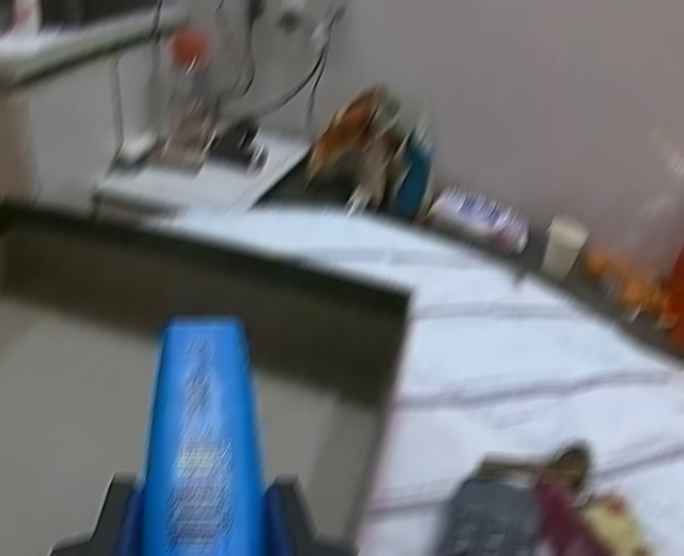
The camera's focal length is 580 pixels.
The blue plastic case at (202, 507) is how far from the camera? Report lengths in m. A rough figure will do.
0.10 m.

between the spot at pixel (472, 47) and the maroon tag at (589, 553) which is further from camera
The spot at pixel (472, 47).

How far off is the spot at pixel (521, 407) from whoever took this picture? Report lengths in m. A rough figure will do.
0.30 m.

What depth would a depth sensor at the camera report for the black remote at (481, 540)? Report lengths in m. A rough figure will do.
0.21 m.

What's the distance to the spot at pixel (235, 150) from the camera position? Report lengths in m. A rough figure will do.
1.10 m.

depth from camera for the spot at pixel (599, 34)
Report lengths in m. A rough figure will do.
0.92 m.

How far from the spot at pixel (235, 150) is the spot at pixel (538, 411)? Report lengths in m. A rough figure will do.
0.92 m.

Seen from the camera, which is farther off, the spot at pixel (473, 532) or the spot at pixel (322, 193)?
The spot at pixel (322, 193).

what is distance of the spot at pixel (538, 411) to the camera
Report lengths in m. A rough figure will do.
0.30 m.

